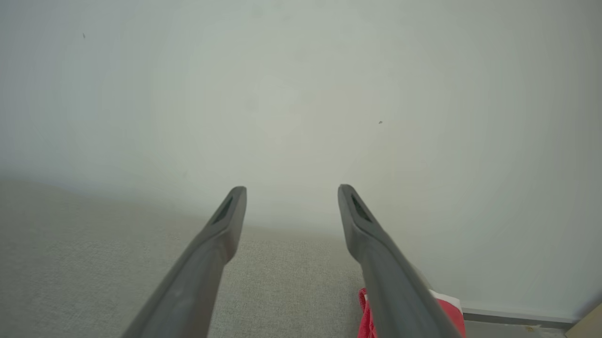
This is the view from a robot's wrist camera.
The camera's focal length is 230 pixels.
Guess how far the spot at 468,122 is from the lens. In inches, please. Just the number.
18.0
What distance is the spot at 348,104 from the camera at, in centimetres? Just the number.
44.9
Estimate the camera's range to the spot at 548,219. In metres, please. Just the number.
0.539
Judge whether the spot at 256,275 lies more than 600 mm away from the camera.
No.
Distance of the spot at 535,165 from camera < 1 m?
Yes.
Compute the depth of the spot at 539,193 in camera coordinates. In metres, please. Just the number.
0.513
